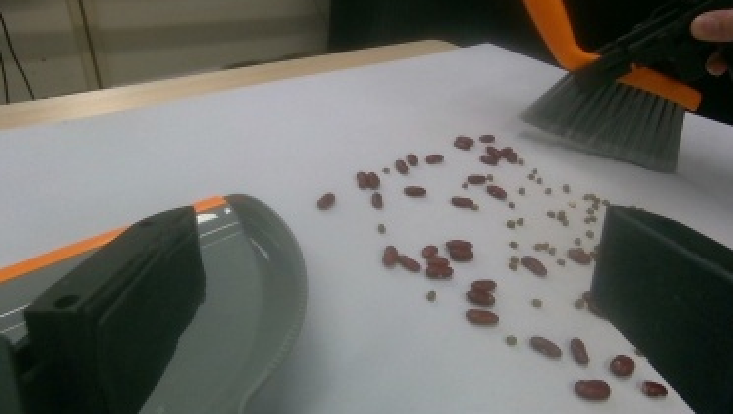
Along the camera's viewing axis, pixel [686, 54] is 327 millimetres out.
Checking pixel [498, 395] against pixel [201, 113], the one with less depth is pixel [498, 395].
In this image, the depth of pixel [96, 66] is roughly 1264 millimetres.
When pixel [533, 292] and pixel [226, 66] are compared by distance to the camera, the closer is pixel [533, 292].
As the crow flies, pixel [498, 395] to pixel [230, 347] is 122 millimetres.
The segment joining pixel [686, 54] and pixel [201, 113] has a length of 390 millimetres.
